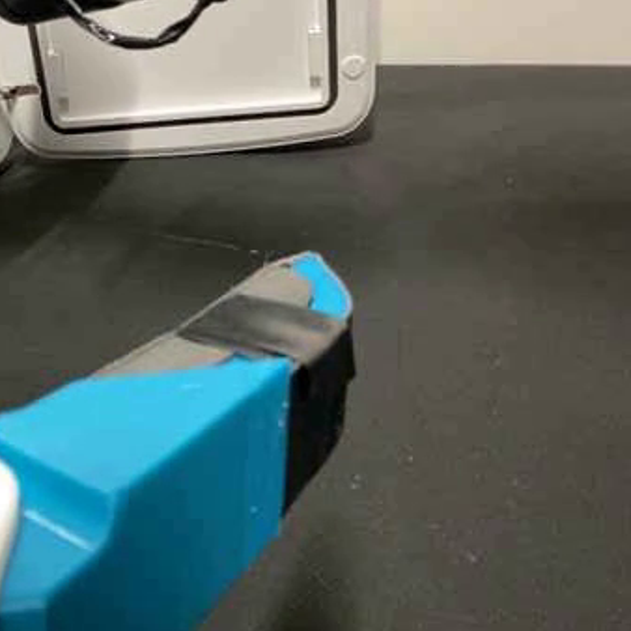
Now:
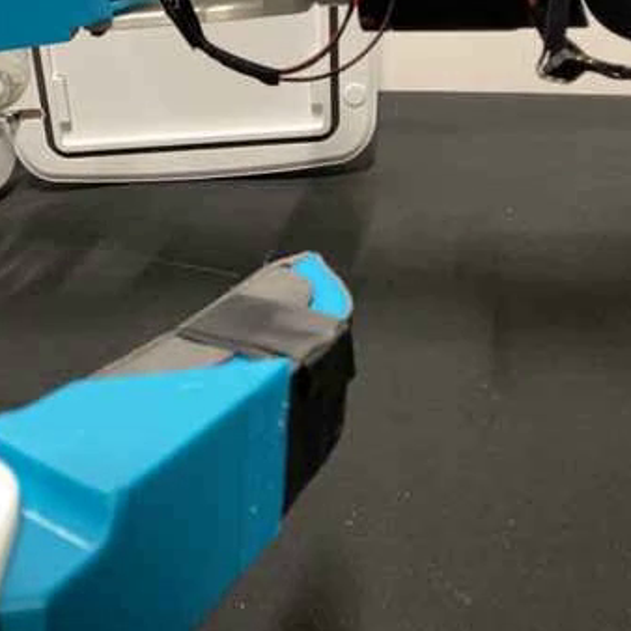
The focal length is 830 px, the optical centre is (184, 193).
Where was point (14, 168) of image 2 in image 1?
[11, 145]
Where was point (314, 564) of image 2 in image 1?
[321, 530]
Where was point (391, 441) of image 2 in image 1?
[395, 409]
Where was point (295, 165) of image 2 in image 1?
[295, 138]
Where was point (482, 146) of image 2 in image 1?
[481, 118]
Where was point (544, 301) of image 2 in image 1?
[545, 270]
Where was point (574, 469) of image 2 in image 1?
[578, 434]
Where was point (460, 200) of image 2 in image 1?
[460, 172]
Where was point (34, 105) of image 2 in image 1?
[31, 81]
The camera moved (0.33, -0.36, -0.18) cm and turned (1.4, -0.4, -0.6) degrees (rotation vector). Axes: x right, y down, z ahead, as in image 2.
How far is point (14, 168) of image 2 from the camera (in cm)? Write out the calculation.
Match in image 1: (11, 145)
Lens distortion: small
With the camera's turn undone = (11, 145) rotated by (-1.4, 0.4, 0.6) degrees = (18, 164)
Parallax in x = 18 − 14 = 4 px, too small to triangulate
Estimated depth ≈ 67.1 cm
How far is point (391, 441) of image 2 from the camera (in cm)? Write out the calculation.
Match in image 1: (395, 409)
Lens distortion: small
With the camera's turn undone = (395, 409) rotated by (-1.4, 0.4, 0.6) degrees = (400, 433)
Parallax in x = 400 − 391 = 9 px, too small to triangulate
Estimated depth ≈ 34.5 cm
